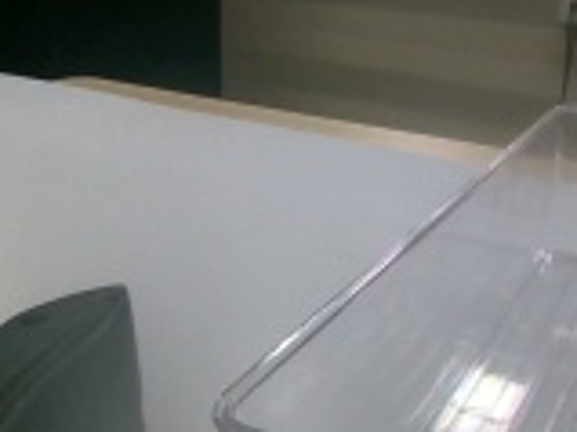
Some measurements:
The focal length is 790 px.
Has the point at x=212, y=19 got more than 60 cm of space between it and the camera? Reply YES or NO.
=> YES
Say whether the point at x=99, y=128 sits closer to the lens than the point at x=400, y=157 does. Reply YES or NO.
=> NO
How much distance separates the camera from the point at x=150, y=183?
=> 47.3 cm
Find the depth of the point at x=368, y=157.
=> 49.5 cm
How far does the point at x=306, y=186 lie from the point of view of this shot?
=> 45.9 cm
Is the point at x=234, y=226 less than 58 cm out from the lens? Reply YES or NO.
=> YES
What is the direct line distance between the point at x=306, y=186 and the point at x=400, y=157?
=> 7.1 cm
